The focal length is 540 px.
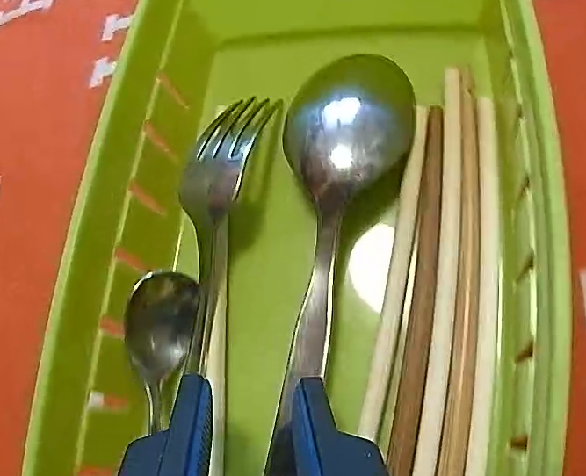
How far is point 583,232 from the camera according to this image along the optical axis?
0.145 meters

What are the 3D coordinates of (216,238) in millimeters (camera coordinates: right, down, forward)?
(-22, 0, 157)

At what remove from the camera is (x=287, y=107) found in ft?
0.601

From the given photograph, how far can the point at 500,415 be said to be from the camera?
12.7cm

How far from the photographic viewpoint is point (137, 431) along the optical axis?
0.478ft

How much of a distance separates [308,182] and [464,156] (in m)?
0.048

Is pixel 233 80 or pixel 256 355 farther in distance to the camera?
pixel 233 80

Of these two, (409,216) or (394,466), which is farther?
(409,216)

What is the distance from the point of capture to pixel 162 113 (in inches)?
6.58

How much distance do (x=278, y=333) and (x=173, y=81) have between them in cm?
9.0

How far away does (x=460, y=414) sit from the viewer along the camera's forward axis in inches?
5.07

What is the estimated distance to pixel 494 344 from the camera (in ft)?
0.441

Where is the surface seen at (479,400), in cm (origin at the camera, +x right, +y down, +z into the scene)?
(4.9, 4.1, 12.9)

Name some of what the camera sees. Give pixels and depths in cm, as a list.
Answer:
- fork (226, 180): 15.7 cm
- green tray (546, 224): 10.7 cm
- large spoon (344, 154): 15.6 cm
- small spoon (164, 329): 14.8 cm

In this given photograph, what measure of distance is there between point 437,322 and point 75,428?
99 millimetres

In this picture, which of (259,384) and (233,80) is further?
(233,80)

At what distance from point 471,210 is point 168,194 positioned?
9.3 centimetres

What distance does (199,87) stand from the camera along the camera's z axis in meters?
0.189
